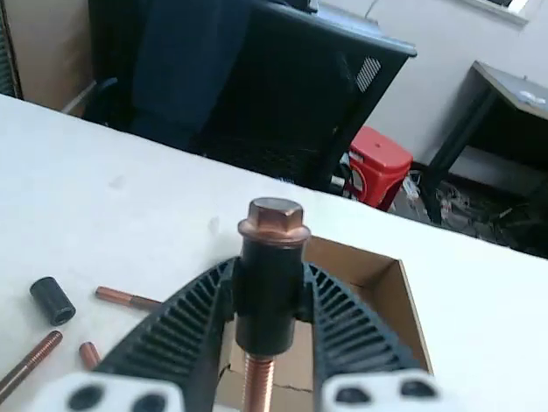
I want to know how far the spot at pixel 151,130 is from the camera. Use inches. About 21.6 inches.
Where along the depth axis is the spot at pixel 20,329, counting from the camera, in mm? About 276 millimeters.
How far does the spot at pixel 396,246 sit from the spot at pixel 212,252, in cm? About 23.7 centimeters.
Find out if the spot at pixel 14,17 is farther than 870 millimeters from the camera Yes.
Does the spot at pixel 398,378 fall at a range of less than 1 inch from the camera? No.
